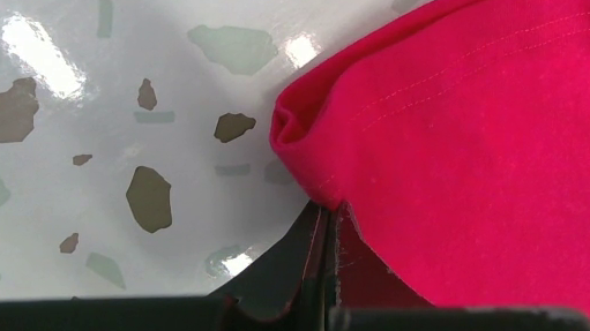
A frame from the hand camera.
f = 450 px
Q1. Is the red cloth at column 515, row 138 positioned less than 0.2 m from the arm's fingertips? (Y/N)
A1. Y

